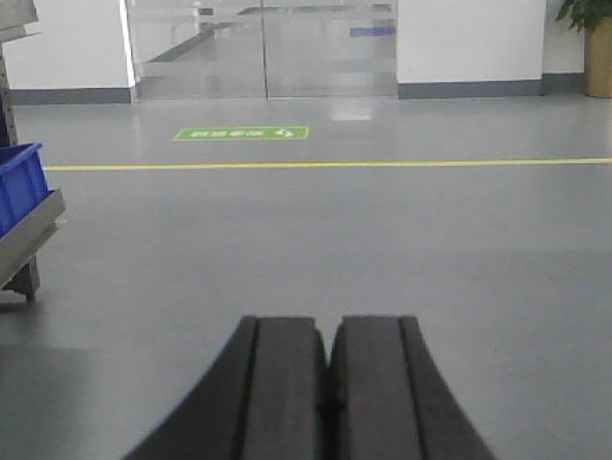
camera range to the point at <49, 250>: 2.4 m
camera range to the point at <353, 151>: 3.4 m
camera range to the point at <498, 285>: 2.1 m
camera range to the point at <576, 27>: 4.4 m
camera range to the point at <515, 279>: 2.1 m
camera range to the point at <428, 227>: 2.5 m
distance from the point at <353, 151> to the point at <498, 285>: 1.5 m
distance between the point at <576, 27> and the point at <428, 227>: 2.6 m
